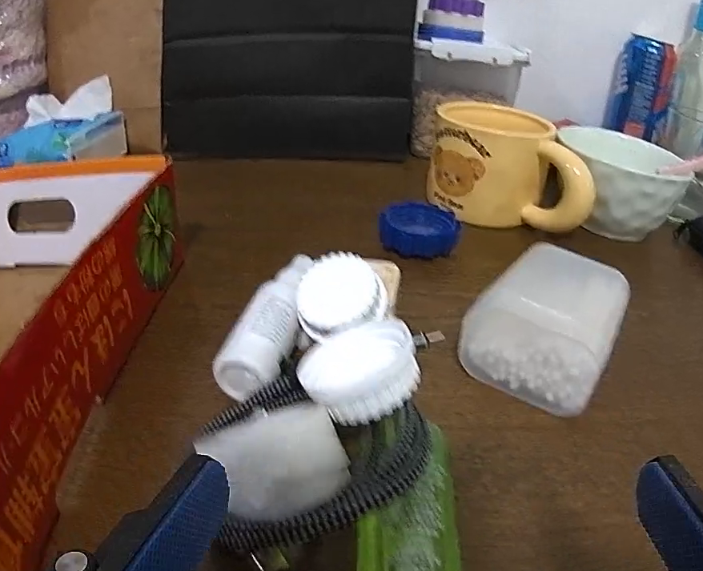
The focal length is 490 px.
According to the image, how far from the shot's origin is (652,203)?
1.031 feet

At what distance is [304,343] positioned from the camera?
237mm

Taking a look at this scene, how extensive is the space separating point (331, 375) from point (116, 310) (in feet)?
0.41

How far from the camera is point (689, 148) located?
1.451 ft

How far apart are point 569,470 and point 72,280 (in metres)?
0.22

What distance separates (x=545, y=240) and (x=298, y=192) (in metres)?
0.20

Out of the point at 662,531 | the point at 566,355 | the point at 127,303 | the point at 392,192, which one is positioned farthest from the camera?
the point at 392,192

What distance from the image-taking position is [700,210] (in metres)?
0.36

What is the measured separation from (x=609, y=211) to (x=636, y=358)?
142mm

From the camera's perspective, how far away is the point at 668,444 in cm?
18.4

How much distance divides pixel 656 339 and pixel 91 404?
301 millimetres

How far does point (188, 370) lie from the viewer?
23.1 centimetres

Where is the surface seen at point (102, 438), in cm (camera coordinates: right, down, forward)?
(-11.4, 6.5, 19.3)

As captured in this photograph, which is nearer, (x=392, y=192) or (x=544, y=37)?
(x=392, y=192)

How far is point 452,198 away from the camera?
36.0 centimetres

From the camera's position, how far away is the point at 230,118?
18.32 inches

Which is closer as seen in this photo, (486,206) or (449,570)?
(449,570)

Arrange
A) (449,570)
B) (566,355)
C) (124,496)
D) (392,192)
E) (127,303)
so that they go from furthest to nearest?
(392,192)
(127,303)
(566,355)
(124,496)
(449,570)

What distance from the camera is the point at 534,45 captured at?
0.49 metres

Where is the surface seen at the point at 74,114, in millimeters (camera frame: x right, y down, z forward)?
(-321, -194, 474)

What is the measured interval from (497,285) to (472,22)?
311 millimetres

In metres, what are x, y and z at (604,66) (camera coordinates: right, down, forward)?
(0.291, -0.269, 0.492)
